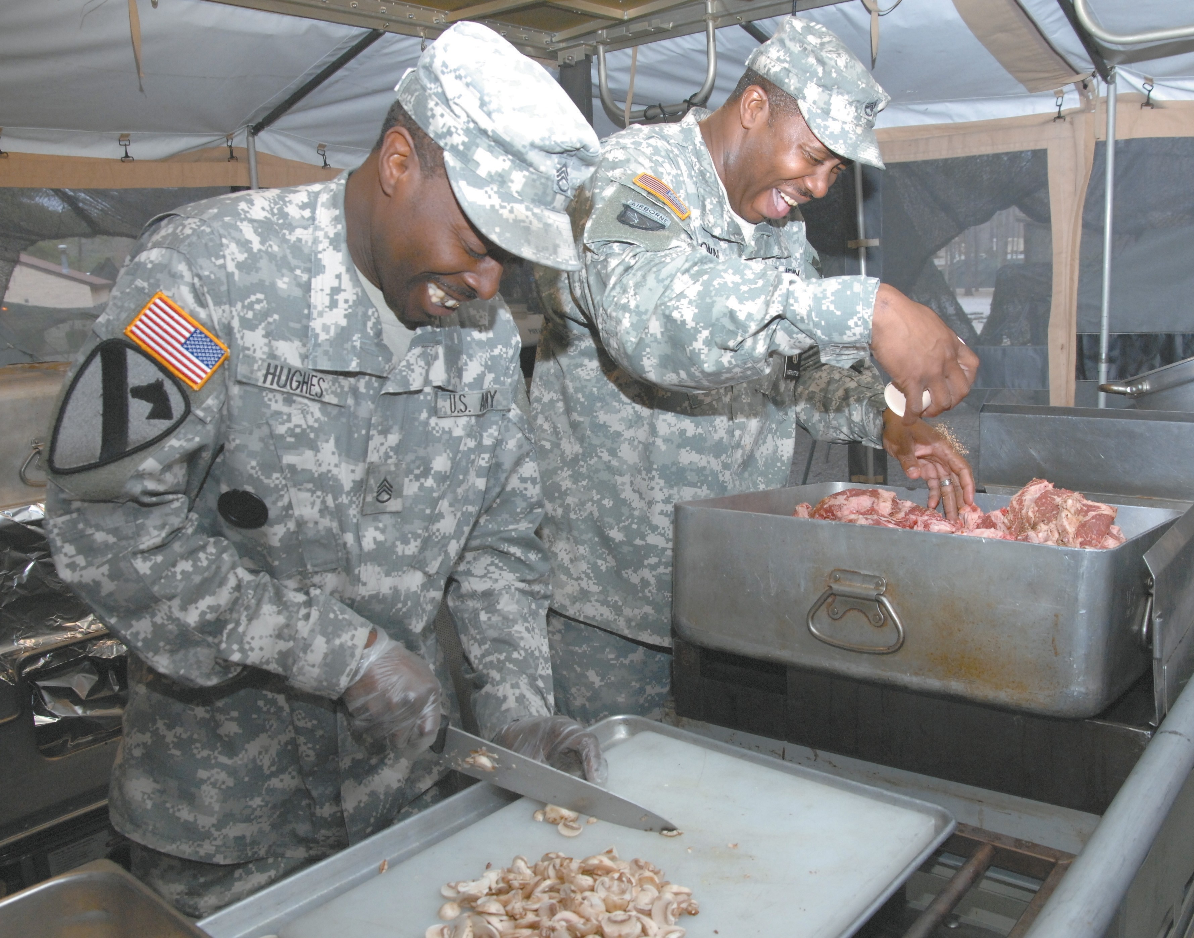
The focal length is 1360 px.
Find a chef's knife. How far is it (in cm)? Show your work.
Pixel: (539, 781)
Endpoints: (434, 742), (675, 828)
Span in pixels = sqrt((675 - 434)**2 + (828 - 742)**2) = 256 px
True span ~ 24.4 cm
Depth = focal length * true span / span in pixels = 1360 * 24.4 / 256 = 129.6 cm
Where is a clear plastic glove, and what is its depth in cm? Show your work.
Pixel: (394, 697)
Endpoints: (376, 631), (415, 752)
Span in pixels = sqrt((415 - 376)**2 + (752 - 631)**2) = 127 px
True span ~ 12.1 cm
Depth = focal length * true span / span in pixels = 1360 * 12.1 / 127 = 129.6 cm
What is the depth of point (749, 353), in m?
1.43
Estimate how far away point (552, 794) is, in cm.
129.2
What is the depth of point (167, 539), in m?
1.26
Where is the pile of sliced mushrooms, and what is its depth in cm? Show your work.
Pixel: (566, 900)
Endpoints: (440, 909), (695, 900)
Span in pixels = sqrt((695 - 440)**2 + (909 - 900)**2) = 255 px
True span ~ 21.8 cm
Depth = focal length * true span / span in pixels = 1360 * 21.8 / 255 = 116.3 cm
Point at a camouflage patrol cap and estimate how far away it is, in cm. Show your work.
Pixel: (503, 140)
Endpoints: (445, 32), (575, 268)
Span in pixels = sqrt((575 - 445)**2 + (268 - 32)**2) = 269 px
True span ~ 24.6 cm
Depth = focal length * true span / span in pixels = 1360 * 24.6 / 269 = 124.4 cm
